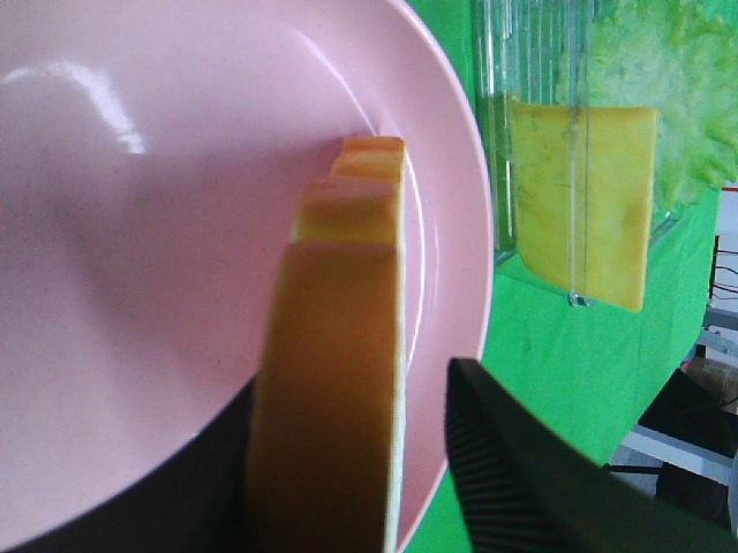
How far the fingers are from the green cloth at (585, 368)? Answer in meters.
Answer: 0.310 m
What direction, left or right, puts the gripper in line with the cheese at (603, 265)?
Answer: Right
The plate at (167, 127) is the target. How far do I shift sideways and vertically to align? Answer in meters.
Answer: 0.048 m left and 0.051 m up
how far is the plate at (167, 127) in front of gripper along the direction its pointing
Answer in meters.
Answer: 0.042 m
